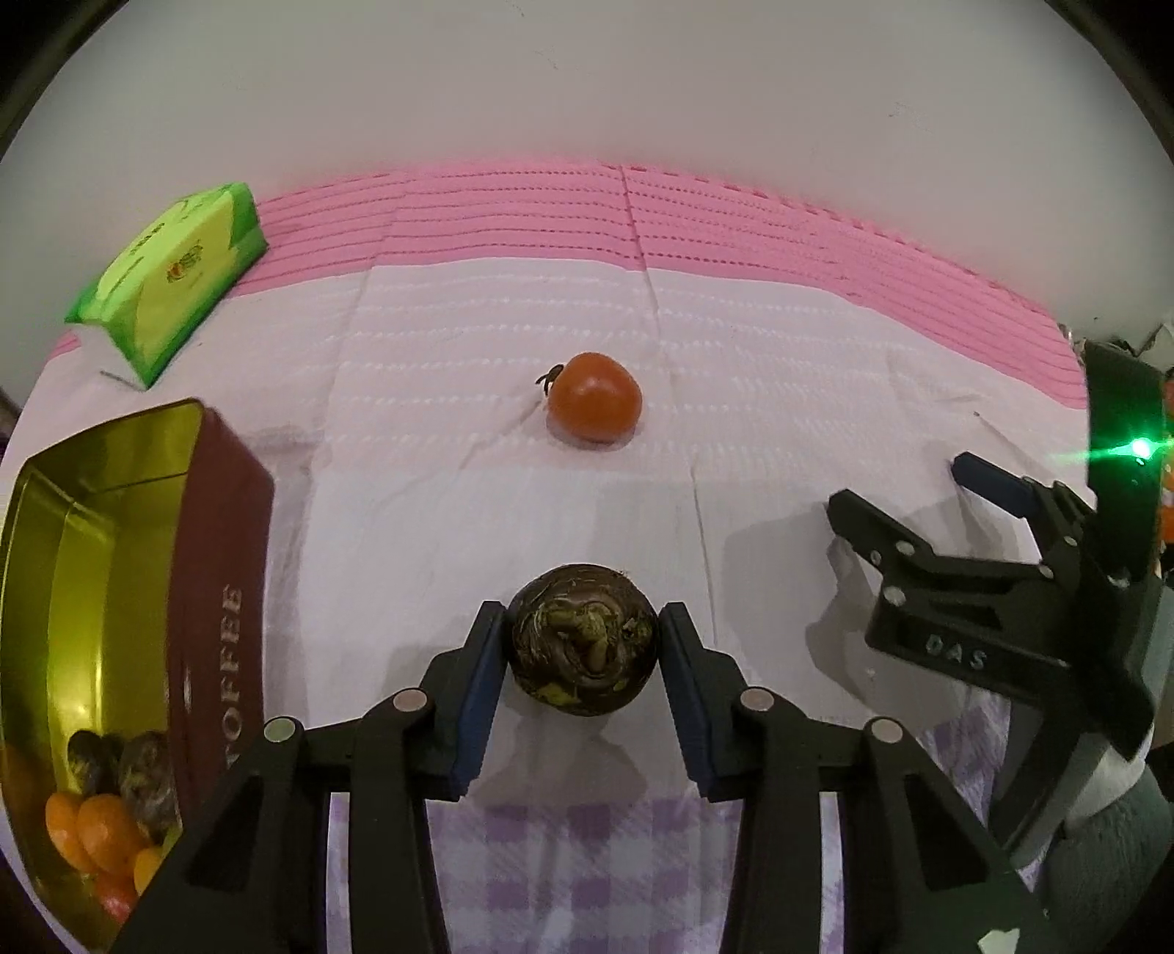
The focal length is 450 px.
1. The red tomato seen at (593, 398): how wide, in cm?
about 3.4 cm
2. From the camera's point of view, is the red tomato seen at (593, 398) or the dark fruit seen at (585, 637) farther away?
the red tomato
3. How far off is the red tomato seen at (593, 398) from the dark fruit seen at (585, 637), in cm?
about 8.8 cm
